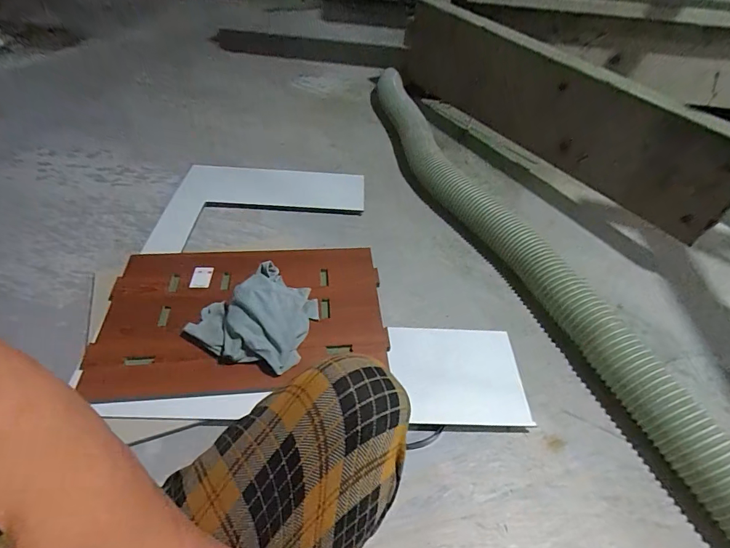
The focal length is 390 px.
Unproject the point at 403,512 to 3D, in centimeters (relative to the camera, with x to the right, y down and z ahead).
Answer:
(6.1, 38.0, 62.1)

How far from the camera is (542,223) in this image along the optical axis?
105.9 cm

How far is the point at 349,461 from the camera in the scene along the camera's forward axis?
0.988 feet

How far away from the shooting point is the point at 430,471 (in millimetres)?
662

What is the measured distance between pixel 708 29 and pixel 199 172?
1.53 meters

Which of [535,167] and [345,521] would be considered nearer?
[345,521]

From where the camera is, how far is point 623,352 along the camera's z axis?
29.81 inches

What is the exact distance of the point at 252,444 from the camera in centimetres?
31.1

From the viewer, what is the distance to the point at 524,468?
67.0 cm

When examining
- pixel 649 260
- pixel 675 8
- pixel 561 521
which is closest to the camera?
pixel 561 521

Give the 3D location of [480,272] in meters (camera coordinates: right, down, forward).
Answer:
(0.282, -0.004, 0.951)

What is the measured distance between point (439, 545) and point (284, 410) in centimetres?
45.3

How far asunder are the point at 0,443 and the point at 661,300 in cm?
107.7

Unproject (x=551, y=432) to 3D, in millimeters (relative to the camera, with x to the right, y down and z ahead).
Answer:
(339, 289, 710)

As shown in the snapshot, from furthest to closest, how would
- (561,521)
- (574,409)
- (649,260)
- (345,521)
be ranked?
(649,260) → (574,409) → (561,521) → (345,521)

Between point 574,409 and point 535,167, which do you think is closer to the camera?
point 574,409

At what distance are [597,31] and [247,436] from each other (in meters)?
1.46

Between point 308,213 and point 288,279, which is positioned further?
point 308,213

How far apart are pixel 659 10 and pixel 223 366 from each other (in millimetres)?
1494

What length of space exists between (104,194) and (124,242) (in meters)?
0.20

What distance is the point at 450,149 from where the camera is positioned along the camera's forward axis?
124.6 cm

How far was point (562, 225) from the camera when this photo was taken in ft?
3.40

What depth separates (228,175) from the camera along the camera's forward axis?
106.9cm
